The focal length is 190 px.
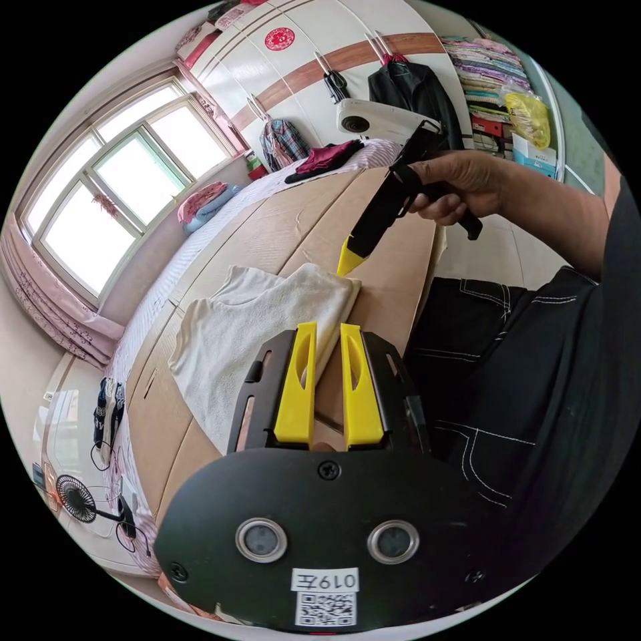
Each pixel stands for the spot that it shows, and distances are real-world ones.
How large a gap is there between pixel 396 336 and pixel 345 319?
80mm

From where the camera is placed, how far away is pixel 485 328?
0.217 m

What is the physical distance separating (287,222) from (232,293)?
328mm

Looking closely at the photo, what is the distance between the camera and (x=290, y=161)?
1979 mm

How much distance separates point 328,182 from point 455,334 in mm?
756

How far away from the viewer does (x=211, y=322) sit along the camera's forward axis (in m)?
0.412

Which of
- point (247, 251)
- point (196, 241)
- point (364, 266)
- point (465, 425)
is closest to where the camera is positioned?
point (465, 425)

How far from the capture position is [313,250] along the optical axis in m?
0.422

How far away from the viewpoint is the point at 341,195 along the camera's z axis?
53.0cm

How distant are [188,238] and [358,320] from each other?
2.849m

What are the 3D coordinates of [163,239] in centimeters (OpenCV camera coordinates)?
(-229.0, -123.8, 195.7)

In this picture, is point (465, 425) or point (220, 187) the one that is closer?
point (465, 425)

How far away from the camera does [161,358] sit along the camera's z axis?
21.64 inches

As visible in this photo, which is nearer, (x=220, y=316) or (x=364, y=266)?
(x=364, y=266)

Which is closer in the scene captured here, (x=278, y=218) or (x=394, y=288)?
(x=394, y=288)

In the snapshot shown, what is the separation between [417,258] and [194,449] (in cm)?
56.1

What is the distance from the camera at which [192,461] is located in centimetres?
26.6

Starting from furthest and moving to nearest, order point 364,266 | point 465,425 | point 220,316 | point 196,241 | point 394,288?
point 196,241, point 220,316, point 364,266, point 394,288, point 465,425

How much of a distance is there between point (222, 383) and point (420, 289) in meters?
0.370

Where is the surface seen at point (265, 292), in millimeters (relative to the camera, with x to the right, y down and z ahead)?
(-112, -64, 356)

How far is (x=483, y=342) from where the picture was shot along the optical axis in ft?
0.702

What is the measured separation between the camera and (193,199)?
1.741 metres

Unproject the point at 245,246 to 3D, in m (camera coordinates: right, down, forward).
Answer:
(-0.297, -0.304, 0.649)
